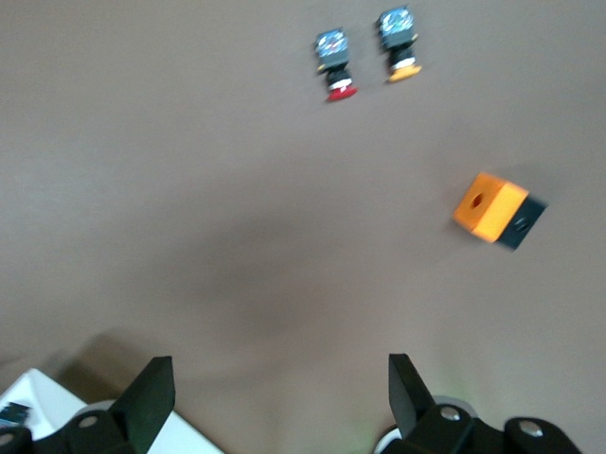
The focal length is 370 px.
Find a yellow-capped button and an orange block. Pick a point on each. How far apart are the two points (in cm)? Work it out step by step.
Yellow-capped button: at (400, 43), depth ≈ 43.7 cm
Orange block: at (490, 204), depth ≈ 46.0 cm
Difference in the image plane ≈ 22.7 cm
Depth difference = 46.0 - 43.7 = 2.3 cm
Total distance = √(difference in the image plane² + depth difference²) = √(22.7² + 2.3²) = 22.8 cm
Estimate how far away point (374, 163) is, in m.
0.51
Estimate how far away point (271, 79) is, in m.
0.48
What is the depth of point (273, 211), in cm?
53.5
